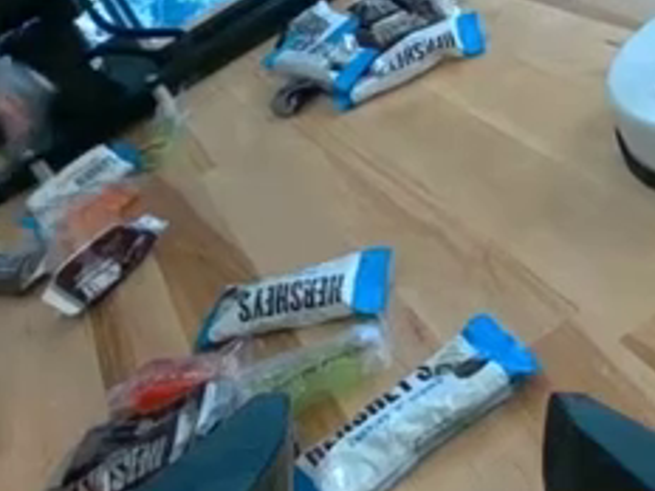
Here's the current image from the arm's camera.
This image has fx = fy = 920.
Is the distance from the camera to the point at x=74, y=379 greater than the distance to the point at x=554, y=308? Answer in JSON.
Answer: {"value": true}
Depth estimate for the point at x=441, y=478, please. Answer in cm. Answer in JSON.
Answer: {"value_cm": 28.5}
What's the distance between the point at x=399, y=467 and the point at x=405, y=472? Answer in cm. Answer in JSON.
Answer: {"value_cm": 0.5}
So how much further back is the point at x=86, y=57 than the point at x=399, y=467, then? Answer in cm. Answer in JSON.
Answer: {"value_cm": 41.0}
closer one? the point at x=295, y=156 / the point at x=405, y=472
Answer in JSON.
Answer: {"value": "point at x=405, y=472"}
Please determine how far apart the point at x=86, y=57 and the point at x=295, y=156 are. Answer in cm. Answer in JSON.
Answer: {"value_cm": 25.2}
